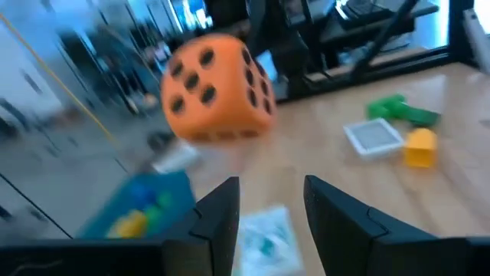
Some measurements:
[request] Distance from the end of the fingers to the orange dotted foam die @ (x=218, y=102), please. Give it in centimeters. Answer in a sentence.
[reply] The orange dotted foam die @ (x=218, y=102) is 9.9 centimetres away.
